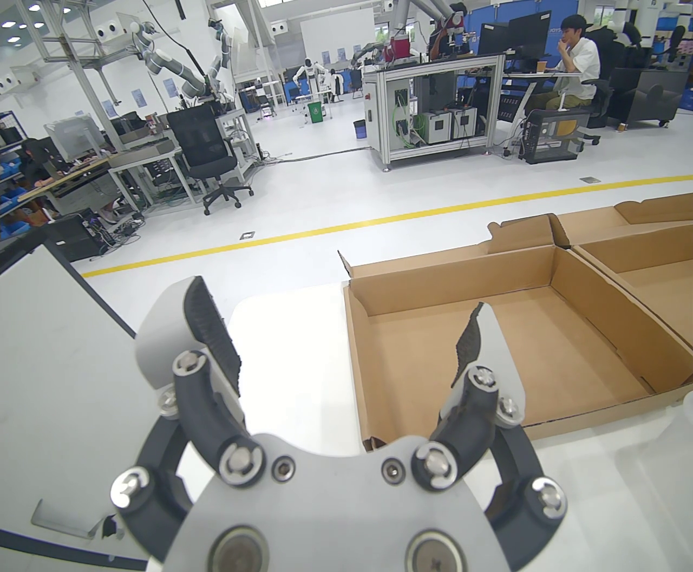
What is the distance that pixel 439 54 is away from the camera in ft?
8.80

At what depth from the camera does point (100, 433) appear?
0.40m

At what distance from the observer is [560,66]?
2.34 metres

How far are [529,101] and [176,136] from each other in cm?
372.9

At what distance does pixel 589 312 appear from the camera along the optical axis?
0.32 meters

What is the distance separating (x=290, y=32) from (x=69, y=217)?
541.6cm

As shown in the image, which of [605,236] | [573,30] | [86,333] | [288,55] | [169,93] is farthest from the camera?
[288,55]

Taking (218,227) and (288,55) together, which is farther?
(288,55)

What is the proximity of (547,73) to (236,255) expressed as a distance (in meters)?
3.19

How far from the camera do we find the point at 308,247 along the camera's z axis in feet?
6.53

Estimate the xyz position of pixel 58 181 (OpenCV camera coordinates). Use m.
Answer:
(-3.028, -1.175, 2.558)

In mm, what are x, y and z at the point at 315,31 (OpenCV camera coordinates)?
(-442, -5049, 4761)

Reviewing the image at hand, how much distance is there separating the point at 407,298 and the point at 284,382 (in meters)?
0.22

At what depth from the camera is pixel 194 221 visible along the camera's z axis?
2.82 meters

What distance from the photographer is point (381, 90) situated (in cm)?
246.6

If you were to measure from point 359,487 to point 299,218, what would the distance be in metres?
2.48

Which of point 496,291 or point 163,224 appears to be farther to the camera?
point 163,224

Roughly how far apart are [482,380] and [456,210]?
225.0 cm

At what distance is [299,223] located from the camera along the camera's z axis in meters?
2.32

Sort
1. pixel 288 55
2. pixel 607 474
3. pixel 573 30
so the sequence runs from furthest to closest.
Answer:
1. pixel 288 55
2. pixel 573 30
3. pixel 607 474

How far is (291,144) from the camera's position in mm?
4457

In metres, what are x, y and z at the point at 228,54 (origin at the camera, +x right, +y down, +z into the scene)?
(-1.579, -3.372, 3.505)

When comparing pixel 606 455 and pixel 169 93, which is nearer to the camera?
pixel 606 455
